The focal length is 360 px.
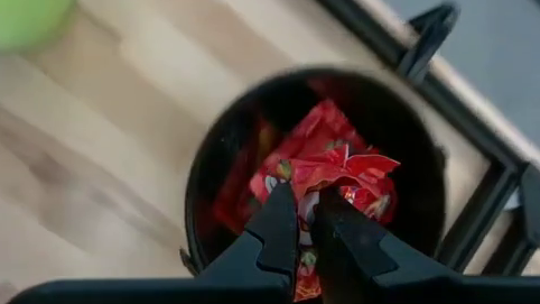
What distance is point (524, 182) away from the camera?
0.327 meters

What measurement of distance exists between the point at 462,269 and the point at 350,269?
0.313 m

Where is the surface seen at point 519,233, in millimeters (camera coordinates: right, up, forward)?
(235, -77, 336)

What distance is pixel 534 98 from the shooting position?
135.8 cm

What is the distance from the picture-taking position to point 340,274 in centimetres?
7.3

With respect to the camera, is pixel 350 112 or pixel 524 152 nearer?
pixel 350 112

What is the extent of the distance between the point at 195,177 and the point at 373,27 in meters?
0.214

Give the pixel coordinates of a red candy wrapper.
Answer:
[327, 173]

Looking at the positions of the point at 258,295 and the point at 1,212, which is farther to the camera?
the point at 1,212

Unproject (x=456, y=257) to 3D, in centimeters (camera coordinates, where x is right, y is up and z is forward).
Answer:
(16.7, -9.4, 32.3)

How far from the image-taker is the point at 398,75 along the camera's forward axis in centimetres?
32.1

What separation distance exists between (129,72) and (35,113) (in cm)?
7.3

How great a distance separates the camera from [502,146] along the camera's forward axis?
33.0 cm

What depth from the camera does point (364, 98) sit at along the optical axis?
219 mm

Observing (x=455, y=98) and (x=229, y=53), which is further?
(x=455, y=98)

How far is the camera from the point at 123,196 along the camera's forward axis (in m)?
0.281

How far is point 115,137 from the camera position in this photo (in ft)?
0.918

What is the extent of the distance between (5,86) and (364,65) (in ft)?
0.921
